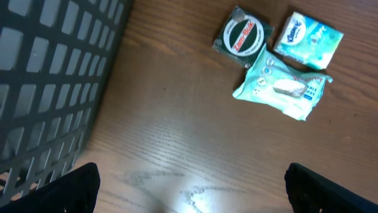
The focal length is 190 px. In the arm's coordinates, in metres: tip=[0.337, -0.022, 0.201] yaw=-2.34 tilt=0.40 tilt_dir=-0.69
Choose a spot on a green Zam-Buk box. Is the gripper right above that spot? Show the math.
Green Zam-Buk box: at (242, 36)
Spot straight below the gripper: (194, 119)
Gap right in the image ≈ 0.066 m
Gap up in the image ≈ 0.121 m
Image right, in the arm's axes = (cos(yaw), sin(yaw)) = (cos(-2.34), sin(-2.34)) = (-0.696, -0.718)
Image up, in the arm's axes = (-sin(yaw), cos(yaw)) = (0.718, -0.696)
Move = gap right × image right + gap up × image up = 0.066 × (-0.696, -0.718) + 0.121 × (0.718, -0.696) = (0.041, -0.132) m
New position = tip + move = (0.337, -0.022) + (0.041, -0.132) = (0.378, -0.154) m
Distance to move = √(0.041² + (-0.132)²) = 0.138 m
Lined up (within 0.02 m)? 0.138 ≥ 0.02, so no
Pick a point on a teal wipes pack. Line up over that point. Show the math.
Teal wipes pack: at (283, 89)
Spot straight below the gripper: (194, 119)
Gap right in the image ≈ 0.126 m
Gap up in the image ≈ 0.050 m
Image right, in the arm's axes = (cos(yaw), sin(yaw)) = (cos(-2.34), sin(-2.34)) = (-0.696, -0.718)
Image up, in the arm's axes = (-sin(yaw), cos(yaw)) = (0.718, -0.696)
Move = gap right × image right + gap up × image up = 0.126 × (-0.696, -0.718) + 0.050 × (0.718, -0.696) = (-0.052, -0.125) m
New position = tip + move = (0.337, -0.022) + (-0.052, -0.125) = (0.285, -0.147) m
Distance to move = √((-0.052)² + (-0.125)²) = 0.135 m
Already lined up (within 0.02 m)? 0.135 ≥ 0.02, so no
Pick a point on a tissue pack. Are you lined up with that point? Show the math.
Tissue pack: at (308, 38)
Spot straight below the gripper: (194, 119)
Gap right in the image ≈ 0.154 m
Gap up in the image ≈ 0.118 m
Image right, in the arm's axes = (cos(yaw), sin(yaw)) = (cos(-2.34), sin(-2.34)) = (-0.696, -0.718)
Image up, in the arm's axes = (-sin(yaw), cos(yaw)) = (0.718, -0.696)
Move = gap right × image right + gap up × image up = 0.154 × (-0.696, -0.718) + 0.118 × (0.718, -0.696) = (-0.022, -0.193) m
New position = tip + move = (0.337, -0.022) + (-0.022, -0.193) = (0.315, -0.215) m
Distance to move = √((-0.022)² + (-0.193)²) = 0.194 m
Lined up (within 0.02 m)? 0.194 ≥ 0.02, so no
